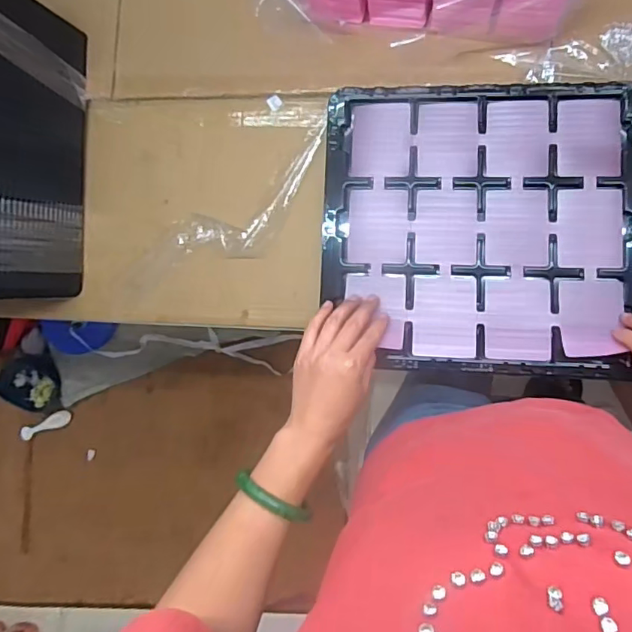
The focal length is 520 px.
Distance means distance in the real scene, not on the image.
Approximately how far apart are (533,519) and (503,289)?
13.07 inches

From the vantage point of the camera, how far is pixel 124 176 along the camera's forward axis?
0.75 meters

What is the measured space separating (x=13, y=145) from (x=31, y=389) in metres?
1.11

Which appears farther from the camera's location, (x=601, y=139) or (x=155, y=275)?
(x=155, y=275)

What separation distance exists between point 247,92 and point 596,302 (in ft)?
1.72

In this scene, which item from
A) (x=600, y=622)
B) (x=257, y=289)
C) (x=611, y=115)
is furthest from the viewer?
(x=257, y=289)

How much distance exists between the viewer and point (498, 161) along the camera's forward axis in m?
0.56

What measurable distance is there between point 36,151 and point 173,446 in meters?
0.98

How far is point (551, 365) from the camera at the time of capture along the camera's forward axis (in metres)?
0.55

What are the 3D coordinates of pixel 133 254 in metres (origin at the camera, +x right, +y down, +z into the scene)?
(-0.240, -0.094, 0.759)

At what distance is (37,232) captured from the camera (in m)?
0.70

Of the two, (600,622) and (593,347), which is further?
(593,347)

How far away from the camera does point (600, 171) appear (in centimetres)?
52.6

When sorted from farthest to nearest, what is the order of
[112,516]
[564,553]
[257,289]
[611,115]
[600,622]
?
[112,516], [257,289], [611,115], [564,553], [600,622]

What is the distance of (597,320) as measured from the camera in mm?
530

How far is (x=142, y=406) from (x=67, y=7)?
3.399 ft

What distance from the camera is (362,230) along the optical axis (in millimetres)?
612

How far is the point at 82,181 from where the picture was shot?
758 millimetres

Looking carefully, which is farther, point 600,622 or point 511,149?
point 511,149

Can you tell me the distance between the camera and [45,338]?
153.1cm

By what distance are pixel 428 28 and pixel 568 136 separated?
0.23 m

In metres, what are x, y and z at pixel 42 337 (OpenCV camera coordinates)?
(-0.701, 0.032, 1.544)

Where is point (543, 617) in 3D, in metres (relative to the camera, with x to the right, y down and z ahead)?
(0.102, 0.128, 0.232)
